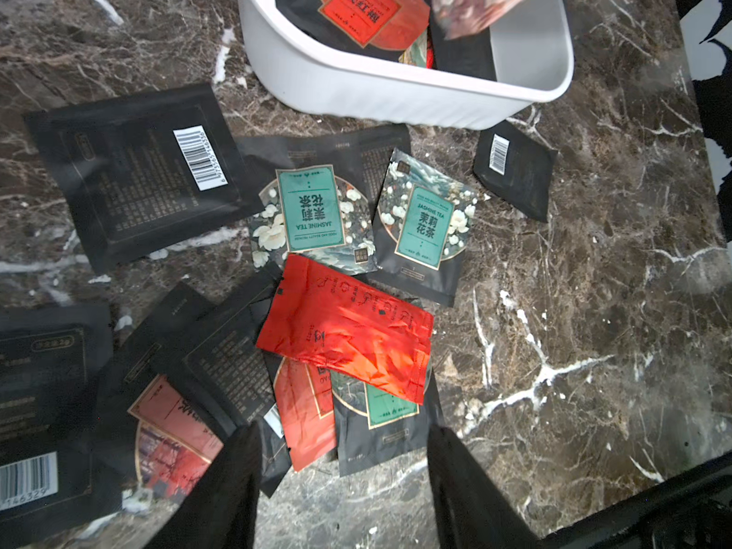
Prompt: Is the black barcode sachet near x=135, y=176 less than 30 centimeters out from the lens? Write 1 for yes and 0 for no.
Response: 1

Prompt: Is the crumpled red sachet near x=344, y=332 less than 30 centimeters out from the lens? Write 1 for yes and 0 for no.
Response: 1

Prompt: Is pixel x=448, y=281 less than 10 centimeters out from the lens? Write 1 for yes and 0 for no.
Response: 0

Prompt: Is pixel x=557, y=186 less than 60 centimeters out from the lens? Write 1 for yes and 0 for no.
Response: 1

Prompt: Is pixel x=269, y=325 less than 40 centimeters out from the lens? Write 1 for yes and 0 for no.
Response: 1

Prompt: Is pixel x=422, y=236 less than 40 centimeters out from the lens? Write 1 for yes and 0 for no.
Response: 1

